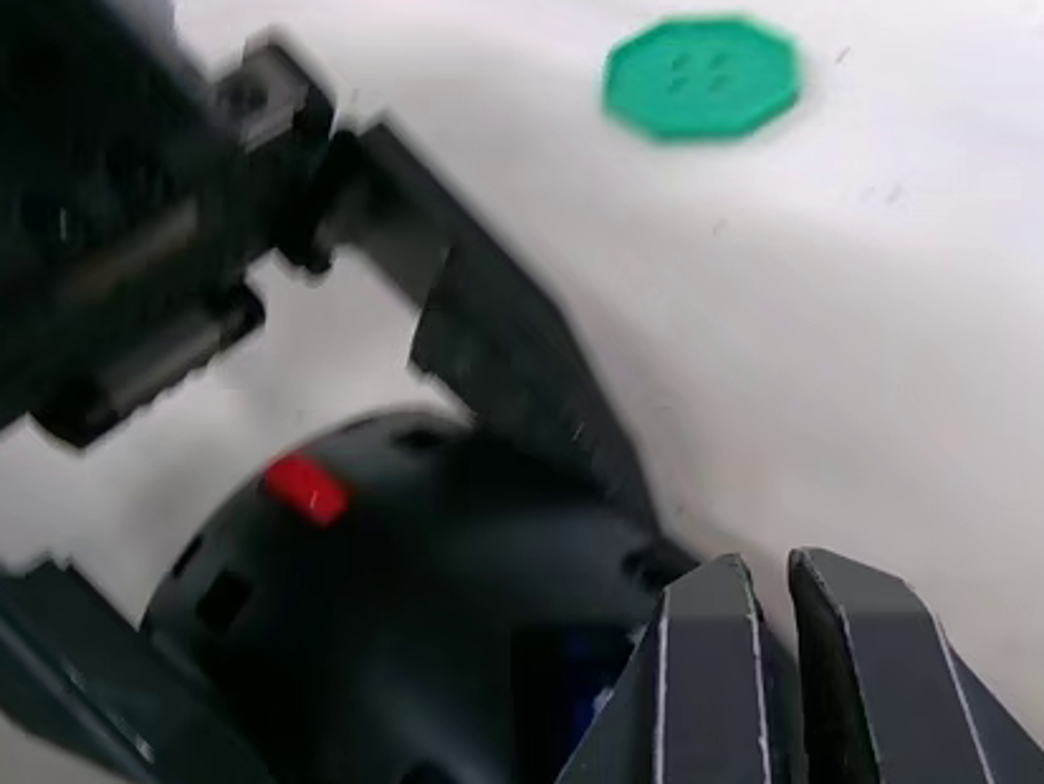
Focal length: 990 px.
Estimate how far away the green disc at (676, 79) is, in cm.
21.9
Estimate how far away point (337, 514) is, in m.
0.130
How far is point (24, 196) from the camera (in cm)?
11.2
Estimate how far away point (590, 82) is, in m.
0.223
